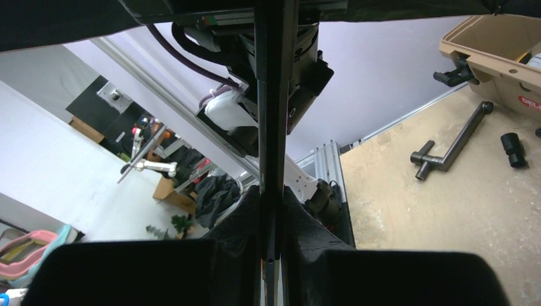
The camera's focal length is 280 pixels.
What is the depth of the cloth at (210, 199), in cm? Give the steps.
Actual size ≈ 20.1 cm
Endpoints: (195, 216), (229, 178)
Apparent size = √((229 − 195)² + (216 − 178)²) = 51 px
Distance from the camera = focal length × actual size / apparent size = 280 × 20.1 / 51 = 110.4 cm
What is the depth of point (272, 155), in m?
0.10
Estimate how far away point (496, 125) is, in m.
0.60
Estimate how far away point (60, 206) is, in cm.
220.9
